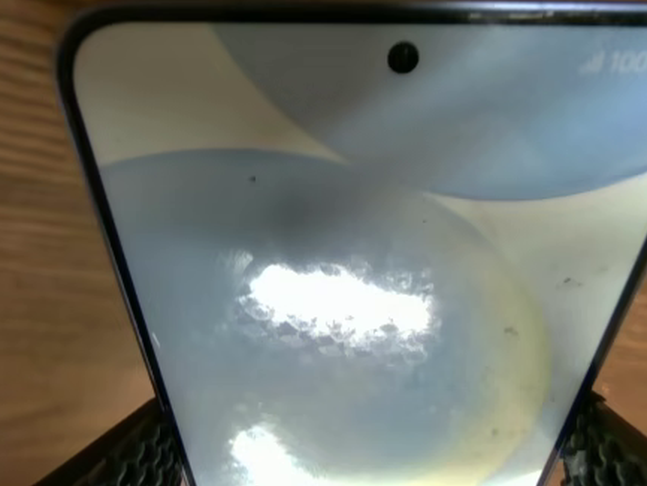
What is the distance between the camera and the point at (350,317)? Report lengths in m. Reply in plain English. The depth of the point at (350,317) is 0.078 m.
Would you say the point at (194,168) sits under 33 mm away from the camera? nope
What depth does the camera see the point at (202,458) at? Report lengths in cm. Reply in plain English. The distance from the camera to the point at (202,458) is 9.6 cm.
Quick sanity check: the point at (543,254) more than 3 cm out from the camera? yep
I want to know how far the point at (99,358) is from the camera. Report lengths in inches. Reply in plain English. The z-distance from the camera to the point at (99,358) is 6.2 in.
